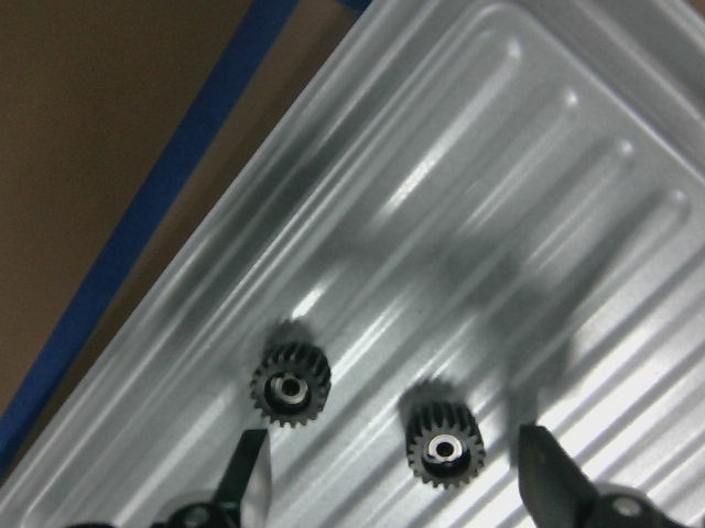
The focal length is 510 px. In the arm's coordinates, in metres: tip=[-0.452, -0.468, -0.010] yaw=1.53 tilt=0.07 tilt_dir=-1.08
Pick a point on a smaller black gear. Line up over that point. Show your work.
Smaller black gear: at (290, 384)
Spot straight below the gripper: (392, 448)
Offset right in the picture ≈ -0.029 m
Offset up in the picture ≈ 0.026 m
Picture right, in the arm's axes = (cos(yaw), sin(yaw)) = (cos(1.53), sin(1.53)) = (0.041, 0.999)
Picture up, in the arm's axes = (-sin(yaw), cos(yaw)) = (-0.999, 0.041)
Move = offset right * picture right + offset up * picture up = -0.029 * (0.041, 0.999) + 0.026 * (-0.999, 0.041) = (-0.027, -0.028) m
Goal = tip + move = (-0.452, -0.468) + (-0.027, -0.028) = (-0.479, -0.496) m
Length of the move = sqrt((-0.027)^2 + (-0.028)^2) = 0.039 m
Lined up before the move (within 0.02 m)? 0.039 >= 0.02, so no
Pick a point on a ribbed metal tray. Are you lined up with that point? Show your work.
Ribbed metal tray: at (470, 208)
Spot straight below the gripper: (392, 448)
Offset right in the picture ≈ 0.022 m
Offset up in the picture ≈ 0.074 m
Picture right, in the arm's axes = (cos(yaw), sin(yaw)) = (cos(1.53), sin(1.53)) = (0.041, 0.999)
Picture up, in the arm's axes = (-sin(yaw), cos(yaw)) = (-0.999, 0.041)
Move = offset right * picture right + offset up * picture up = 0.022 * (0.041, 0.999) + 0.074 * (-0.999, 0.041) = (-0.073, 0.025) m
Goal = tip + move = (-0.452, -0.468) + (-0.073, 0.025) = (-0.525, -0.443) m
Length of the move = sqrt((-0.073)^2 + 0.025^2) = 0.077 m
Lined up (within 0.02 m)? 0.077 >= 0.02, so no
